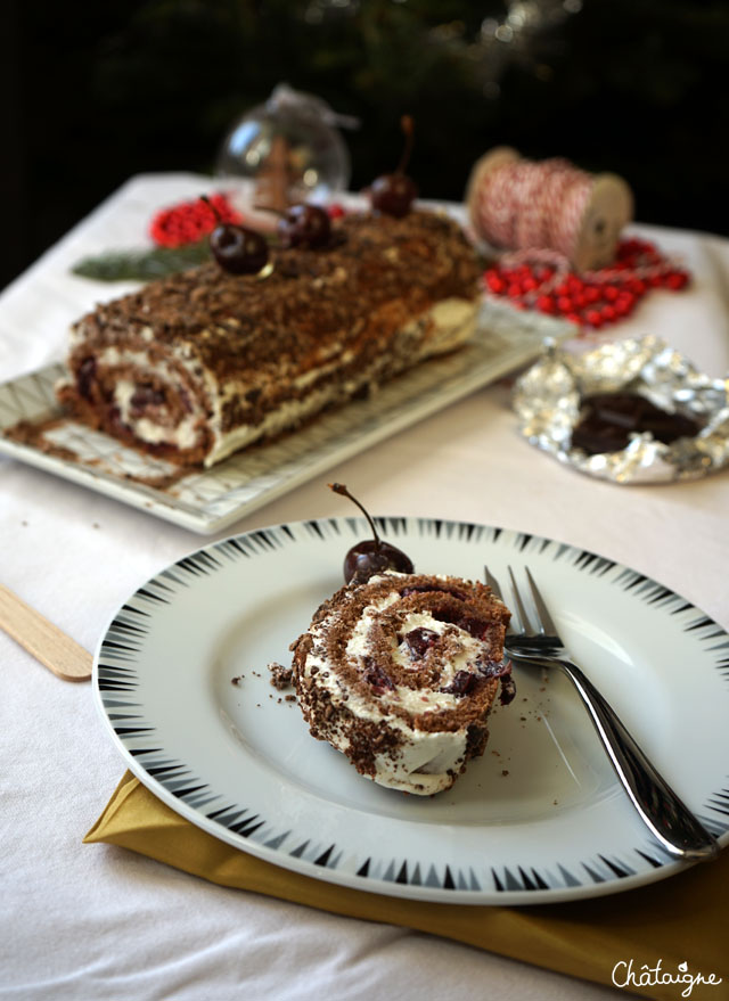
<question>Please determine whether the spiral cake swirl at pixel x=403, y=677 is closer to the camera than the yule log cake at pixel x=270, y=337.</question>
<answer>Yes</answer>
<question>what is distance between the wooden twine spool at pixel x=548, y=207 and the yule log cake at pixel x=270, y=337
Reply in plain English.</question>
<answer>Just about 0.330 metres.</answer>
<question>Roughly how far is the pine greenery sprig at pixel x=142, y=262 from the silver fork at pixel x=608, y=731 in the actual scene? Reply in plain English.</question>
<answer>My estimate is 0.558 metres.</answer>
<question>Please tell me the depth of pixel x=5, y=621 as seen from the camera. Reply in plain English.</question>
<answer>About 0.701 metres from the camera.</answer>
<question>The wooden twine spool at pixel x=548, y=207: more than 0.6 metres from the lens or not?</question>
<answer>Yes</answer>
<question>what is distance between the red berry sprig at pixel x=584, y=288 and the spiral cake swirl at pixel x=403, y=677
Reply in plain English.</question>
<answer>Close to 0.519 metres.</answer>
